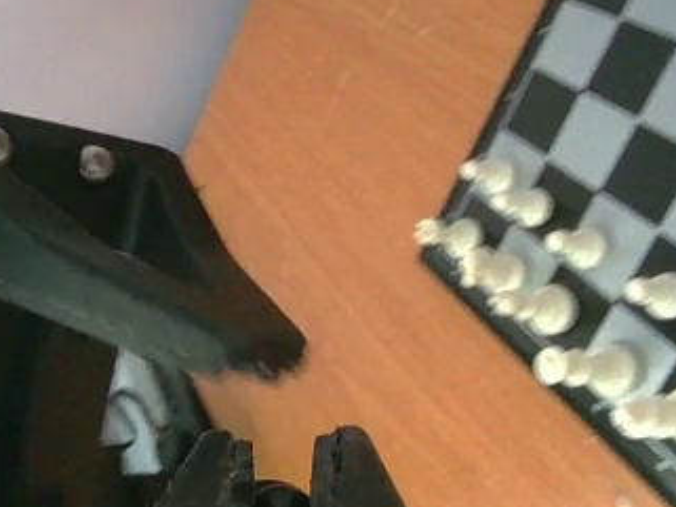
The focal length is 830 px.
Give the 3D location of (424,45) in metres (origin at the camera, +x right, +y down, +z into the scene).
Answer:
(0.048, -0.117, 0.456)

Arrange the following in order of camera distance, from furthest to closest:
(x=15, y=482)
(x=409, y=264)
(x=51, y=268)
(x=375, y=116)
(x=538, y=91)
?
(x=375, y=116) > (x=409, y=264) > (x=538, y=91) > (x=15, y=482) > (x=51, y=268)

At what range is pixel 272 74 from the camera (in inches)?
23.20

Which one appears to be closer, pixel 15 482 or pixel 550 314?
pixel 15 482

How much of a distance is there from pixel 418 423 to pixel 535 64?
0.185 metres

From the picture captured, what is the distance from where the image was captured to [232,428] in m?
0.572

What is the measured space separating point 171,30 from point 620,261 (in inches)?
18.63

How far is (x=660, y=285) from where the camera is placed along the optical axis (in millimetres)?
300

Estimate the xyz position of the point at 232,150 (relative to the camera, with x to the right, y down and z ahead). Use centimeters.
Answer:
(-8.1, -8.0, 62.6)

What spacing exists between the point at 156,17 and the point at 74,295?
23.68 inches

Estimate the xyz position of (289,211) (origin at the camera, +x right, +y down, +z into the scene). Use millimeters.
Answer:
(-33, -29, 546)

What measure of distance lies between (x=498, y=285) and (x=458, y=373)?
0.069 metres

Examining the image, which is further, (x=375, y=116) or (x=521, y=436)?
(x=375, y=116)

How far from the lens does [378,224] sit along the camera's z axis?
470 millimetres

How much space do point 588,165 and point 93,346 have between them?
9.10 inches

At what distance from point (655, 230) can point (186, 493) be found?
0.273 metres

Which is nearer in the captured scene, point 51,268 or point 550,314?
point 51,268

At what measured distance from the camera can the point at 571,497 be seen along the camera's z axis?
349 millimetres

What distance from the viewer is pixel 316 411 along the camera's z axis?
49.5 cm

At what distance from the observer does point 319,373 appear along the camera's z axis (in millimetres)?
498

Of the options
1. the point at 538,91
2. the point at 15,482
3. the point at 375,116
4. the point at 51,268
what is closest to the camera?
the point at 51,268

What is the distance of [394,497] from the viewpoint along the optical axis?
7.5 cm

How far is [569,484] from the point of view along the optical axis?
350 mm
